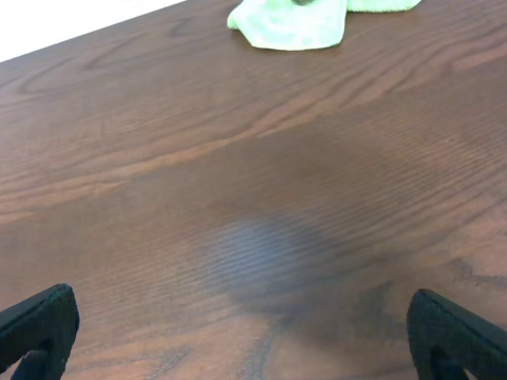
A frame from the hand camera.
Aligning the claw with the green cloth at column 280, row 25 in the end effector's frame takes 5.1 centimeters to the right and 8.0 centimeters up.
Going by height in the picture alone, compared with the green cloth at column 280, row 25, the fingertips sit lower.
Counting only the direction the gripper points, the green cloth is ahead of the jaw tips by 41.9 centimeters.
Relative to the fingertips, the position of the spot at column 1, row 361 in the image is lower.
